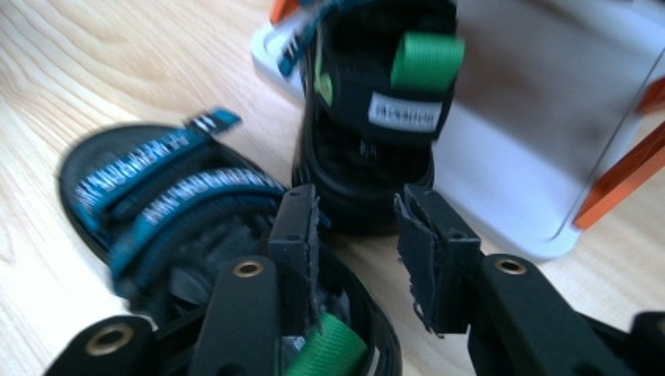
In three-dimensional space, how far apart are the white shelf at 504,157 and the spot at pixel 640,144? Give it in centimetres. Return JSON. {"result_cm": 6.8}
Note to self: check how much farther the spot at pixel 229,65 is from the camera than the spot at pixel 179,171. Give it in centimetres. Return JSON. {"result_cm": 10.1}
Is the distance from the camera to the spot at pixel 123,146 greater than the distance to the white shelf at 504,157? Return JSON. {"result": false}
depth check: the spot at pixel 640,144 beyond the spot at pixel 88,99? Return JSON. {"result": false}
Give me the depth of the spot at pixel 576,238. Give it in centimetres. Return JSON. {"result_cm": 18.4}
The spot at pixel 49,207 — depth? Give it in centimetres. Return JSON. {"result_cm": 19.2}
